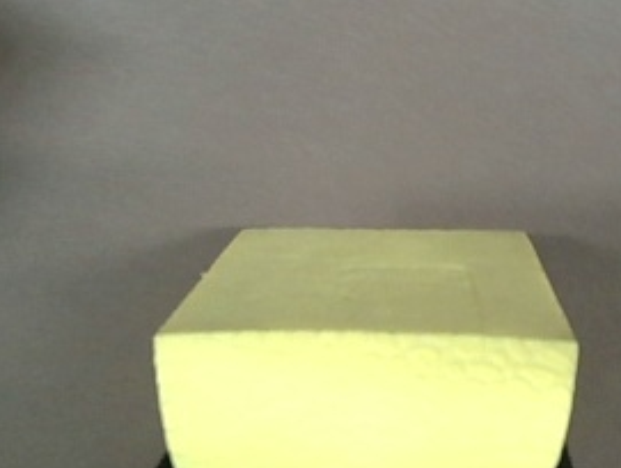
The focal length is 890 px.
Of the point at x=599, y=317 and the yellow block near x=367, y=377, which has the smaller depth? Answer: The yellow block near x=367, y=377 is nearer.
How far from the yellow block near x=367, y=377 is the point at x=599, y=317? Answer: Just about 10.2 cm.
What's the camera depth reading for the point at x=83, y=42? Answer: 20.4 cm, roughly.
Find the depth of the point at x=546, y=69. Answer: Looks like 19.6 cm.
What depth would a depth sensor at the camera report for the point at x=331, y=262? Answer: The point at x=331, y=262 sits about 15.5 cm away.
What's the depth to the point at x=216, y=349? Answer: I'd say 12.4 cm.
